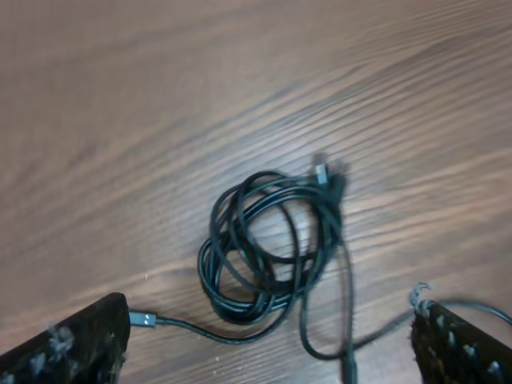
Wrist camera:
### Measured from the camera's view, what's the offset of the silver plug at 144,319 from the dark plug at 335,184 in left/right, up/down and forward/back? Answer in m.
0.154 m left, 0.107 m down and 0.025 m back

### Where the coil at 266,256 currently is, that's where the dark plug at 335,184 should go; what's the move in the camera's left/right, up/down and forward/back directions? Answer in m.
0.058 m left, 0.059 m down and 0.017 m back

